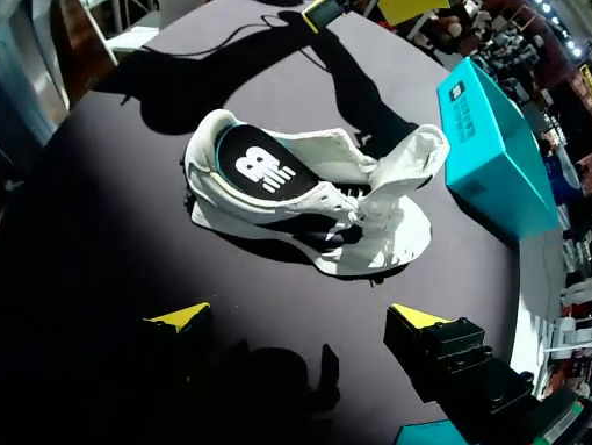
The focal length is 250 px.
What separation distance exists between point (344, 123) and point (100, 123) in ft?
1.230

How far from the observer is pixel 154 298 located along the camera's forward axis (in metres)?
0.215

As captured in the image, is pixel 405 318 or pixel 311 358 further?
pixel 311 358

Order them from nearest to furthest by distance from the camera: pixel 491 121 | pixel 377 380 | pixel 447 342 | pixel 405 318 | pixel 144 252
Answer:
pixel 447 342, pixel 405 318, pixel 144 252, pixel 377 380, pixel 491 121

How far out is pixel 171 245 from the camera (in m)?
0.237

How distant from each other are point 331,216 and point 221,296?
0.455 feet

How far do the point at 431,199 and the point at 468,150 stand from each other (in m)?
0.126

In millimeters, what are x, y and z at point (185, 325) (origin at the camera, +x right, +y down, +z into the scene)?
(-41, 38, 78)

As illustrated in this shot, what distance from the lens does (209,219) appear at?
245mm

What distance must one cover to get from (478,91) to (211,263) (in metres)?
0.564

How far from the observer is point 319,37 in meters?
0.441

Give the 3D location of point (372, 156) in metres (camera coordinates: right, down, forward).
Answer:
(0.117, -0.102, 0.354)

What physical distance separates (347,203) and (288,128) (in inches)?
7.27

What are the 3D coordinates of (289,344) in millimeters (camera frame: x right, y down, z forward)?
(-7, 131, 240)

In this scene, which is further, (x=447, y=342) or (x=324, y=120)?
(x=324, y=120)

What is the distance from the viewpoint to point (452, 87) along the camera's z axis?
1.468 feet

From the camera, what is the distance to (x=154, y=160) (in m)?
0.257

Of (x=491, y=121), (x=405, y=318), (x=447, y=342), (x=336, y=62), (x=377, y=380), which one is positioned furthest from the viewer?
(x=336, y=62)

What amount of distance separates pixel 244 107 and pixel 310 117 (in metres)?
0.099

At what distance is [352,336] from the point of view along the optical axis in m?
0.261

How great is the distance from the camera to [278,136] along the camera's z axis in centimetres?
21.2

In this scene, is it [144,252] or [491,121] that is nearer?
[144,252]

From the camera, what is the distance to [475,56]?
2.714 metres
